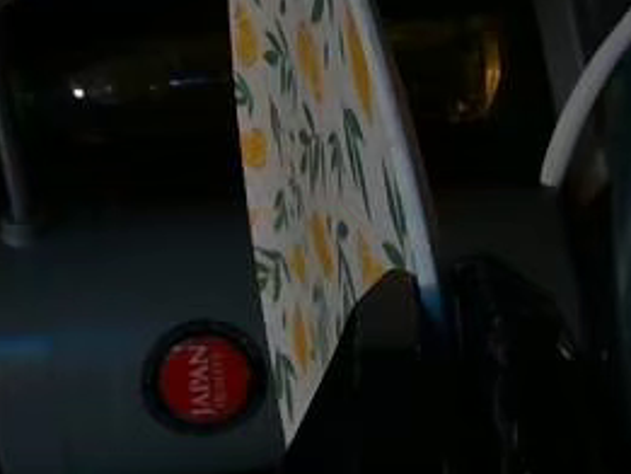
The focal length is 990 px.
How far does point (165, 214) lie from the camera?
427 millimetres

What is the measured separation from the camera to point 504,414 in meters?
0.076

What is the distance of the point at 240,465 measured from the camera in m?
0.400

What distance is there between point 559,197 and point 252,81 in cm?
24.4

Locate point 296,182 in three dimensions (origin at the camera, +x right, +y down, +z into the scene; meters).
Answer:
(-0.004, -0.012, 0.207)

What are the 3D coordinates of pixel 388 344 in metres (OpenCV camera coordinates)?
(0.007, 0.010, 0.089)

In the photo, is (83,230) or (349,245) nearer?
(349,245)

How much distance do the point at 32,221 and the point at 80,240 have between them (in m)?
0.021

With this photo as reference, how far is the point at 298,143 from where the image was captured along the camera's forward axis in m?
0.197

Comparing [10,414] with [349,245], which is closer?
[349,245]

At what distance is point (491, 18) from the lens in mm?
509

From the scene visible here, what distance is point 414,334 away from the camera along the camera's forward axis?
90 millimetres

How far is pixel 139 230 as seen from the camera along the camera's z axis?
414 millimetres

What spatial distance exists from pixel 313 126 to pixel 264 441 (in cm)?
23.6

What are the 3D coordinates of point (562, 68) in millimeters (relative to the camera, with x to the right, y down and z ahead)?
(119, -81, 464)

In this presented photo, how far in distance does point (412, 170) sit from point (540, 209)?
13.45 inches

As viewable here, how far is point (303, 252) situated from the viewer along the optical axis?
0.215 m

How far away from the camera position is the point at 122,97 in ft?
1.567

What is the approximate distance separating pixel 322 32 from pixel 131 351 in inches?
9.73

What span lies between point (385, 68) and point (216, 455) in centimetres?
30.1
